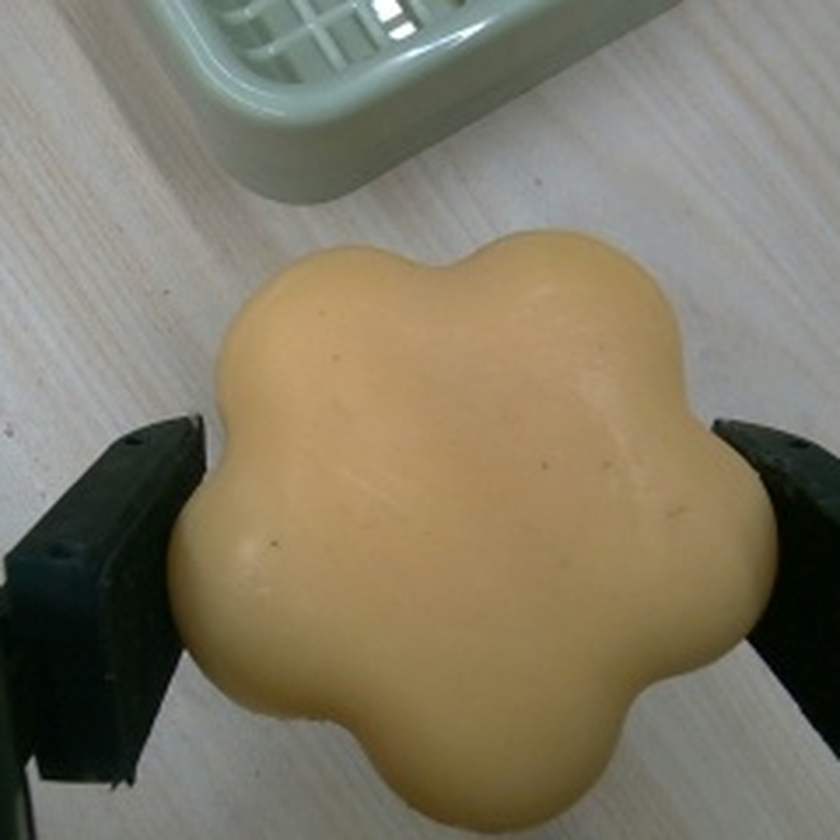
Using the camera axes x right, y down, z forward, what are the x, y, z coordinates of the orange flower-shaped soap in cm?
(0.8, 1.1, 7.1)
